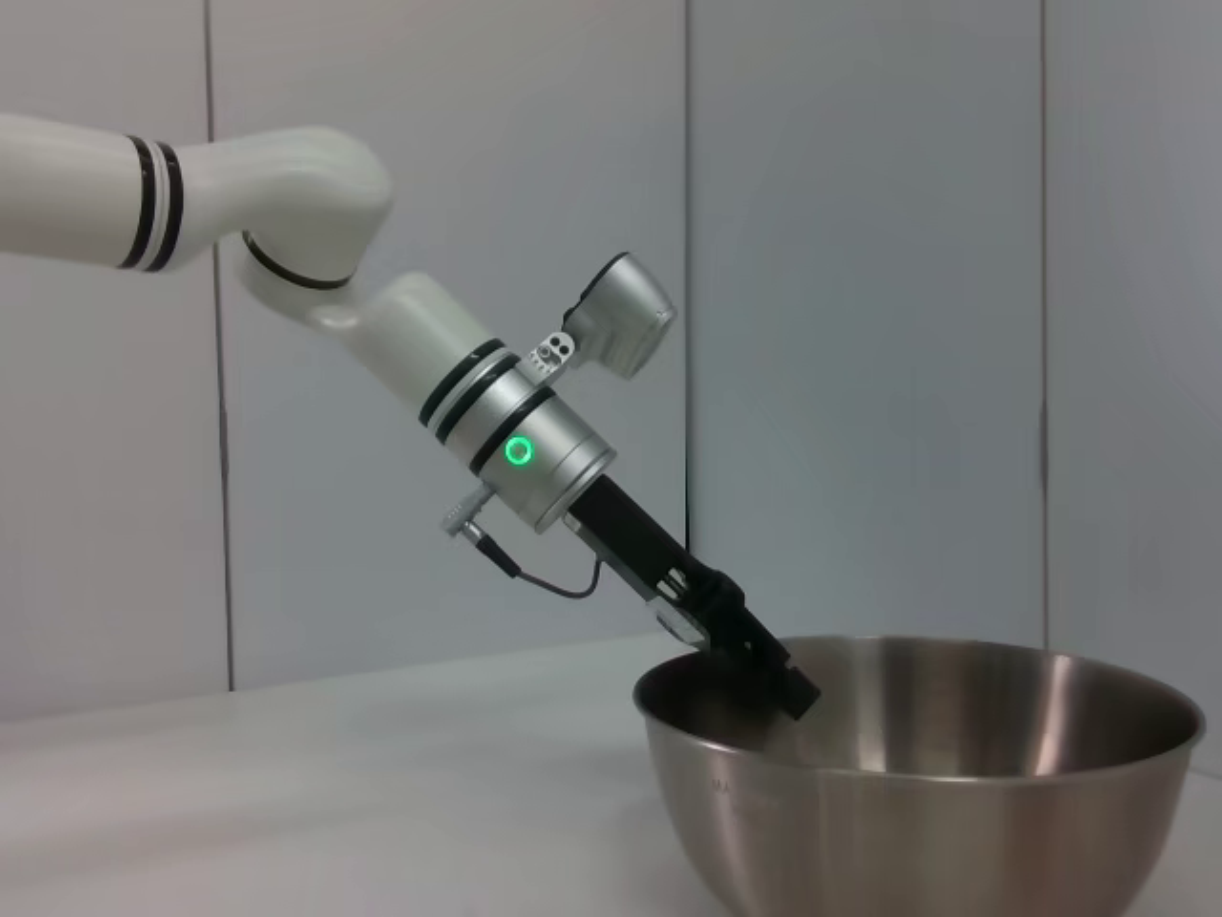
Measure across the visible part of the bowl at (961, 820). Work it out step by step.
Real size ≈ 19.0 cm
Edges: (657, 777), (1182, 777)
Size in pixels = 1182 - 657 = 525 px
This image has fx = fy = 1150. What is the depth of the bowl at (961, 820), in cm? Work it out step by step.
Distance = focal length * real size / size in pixels = 1150 * 19.0 / 525 = 41.6 cm
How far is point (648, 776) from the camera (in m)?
0.662
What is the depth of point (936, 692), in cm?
56.0
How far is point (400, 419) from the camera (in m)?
0.899
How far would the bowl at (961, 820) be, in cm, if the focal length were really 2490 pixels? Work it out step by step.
Distance = focal length * real size / size in pixels = 2490 * 19.0 / 525 = 90.1 cm
